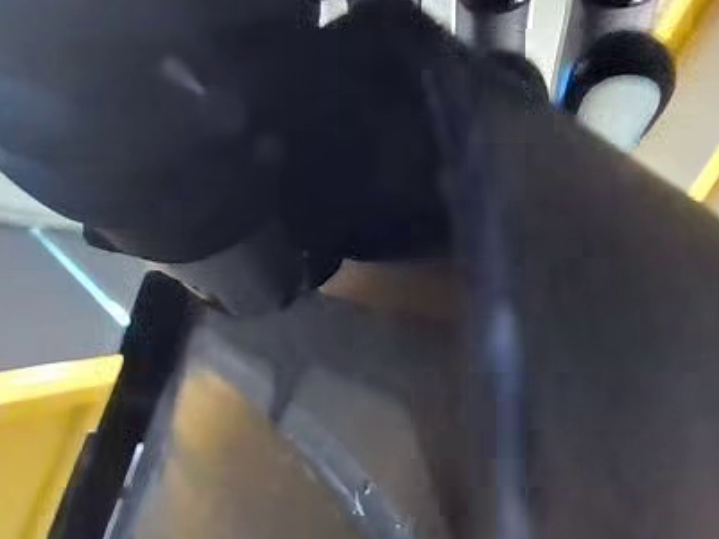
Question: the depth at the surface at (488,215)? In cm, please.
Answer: 5.1 cm

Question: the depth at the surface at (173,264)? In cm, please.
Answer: 6.3 cm

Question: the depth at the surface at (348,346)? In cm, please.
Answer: 7.0 cm

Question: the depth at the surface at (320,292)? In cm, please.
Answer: 7.4 cm

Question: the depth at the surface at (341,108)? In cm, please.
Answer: 5.6 cm

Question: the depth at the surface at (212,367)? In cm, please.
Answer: 8.9 cm

